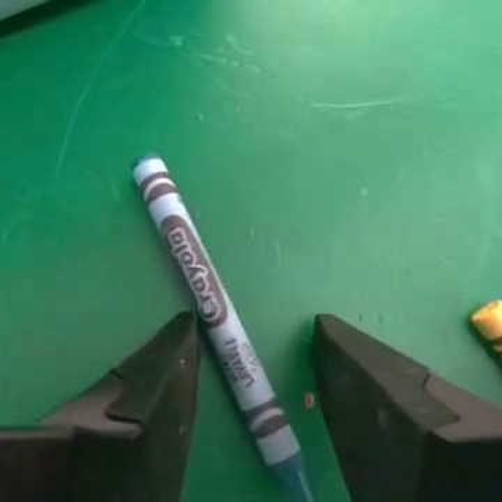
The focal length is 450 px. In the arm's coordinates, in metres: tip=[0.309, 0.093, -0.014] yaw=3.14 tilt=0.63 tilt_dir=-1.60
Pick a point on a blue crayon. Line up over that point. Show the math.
Blue crayon: at (205, 285)
Spot straight below the gripper: (257, 333)
Error right in the picture ~ -0.012 m
Error up in the picture ~ 0.010 m
Picture right, in the arm's axes = (cos(yaw), sin(yaw)) = (cos(3.14), sin(3.14)) = (-1.000, 0.002)
Picture up, in the arm's axes = (-sin(yaw), cos(yaw)) = (-0.002, -1.000)
Move = error right * picture right + error up * picture up = -0.012 * (-1.000, 0.002) + 0.010 * (-0.002, -1.000) = (0.012, -0.010) m
Goal = tip + move = (0.309, 0.093) + (0.012, -0.010) = (0.321, 0.083) m
Length of the move = sqrt(0.012**2 + (-0.010)**2) = 0.016 m
Already lined up (within 0.02 m)? 0.016 < 0.02, so yes
